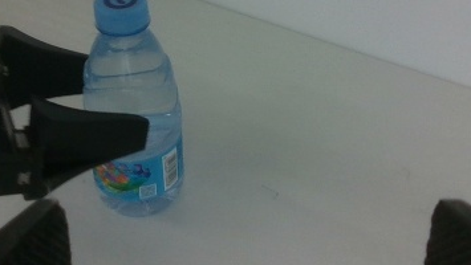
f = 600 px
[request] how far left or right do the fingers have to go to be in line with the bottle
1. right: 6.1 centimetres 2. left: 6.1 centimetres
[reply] 2.
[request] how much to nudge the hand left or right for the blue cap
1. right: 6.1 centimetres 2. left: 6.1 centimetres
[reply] 2.
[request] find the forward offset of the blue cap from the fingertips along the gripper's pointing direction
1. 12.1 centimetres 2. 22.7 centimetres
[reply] 2.
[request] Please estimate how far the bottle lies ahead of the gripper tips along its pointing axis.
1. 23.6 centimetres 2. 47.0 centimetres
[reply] 1.
